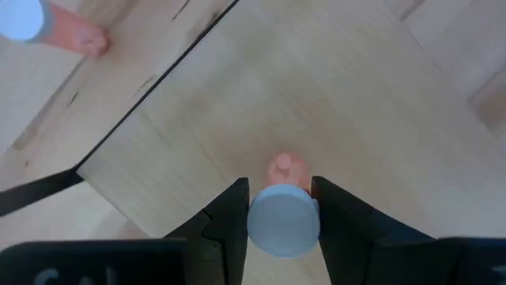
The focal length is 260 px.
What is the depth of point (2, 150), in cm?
19.2
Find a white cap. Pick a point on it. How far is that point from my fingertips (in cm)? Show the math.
Where the fingertips would meet: pixel (279, 190), depth ≈ 11.0 cm
White cap: pixel (283, 214), depth ≈ 8.4 cm
Ahead = object depth - fingertip depth = 8.4 - 11.0 = -2.6 cm
Right of the fingertips ≈ -0.1 cm
Down from the fingertips ≈ 0.4 cm
Distance = sqrt(ahead^2 + right^2 + down^2) = sqrt((-2.6)^2 + (-0.1)^2 + 0.4^2) = 2.6 cm
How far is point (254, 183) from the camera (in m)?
0.149
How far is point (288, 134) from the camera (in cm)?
14.4
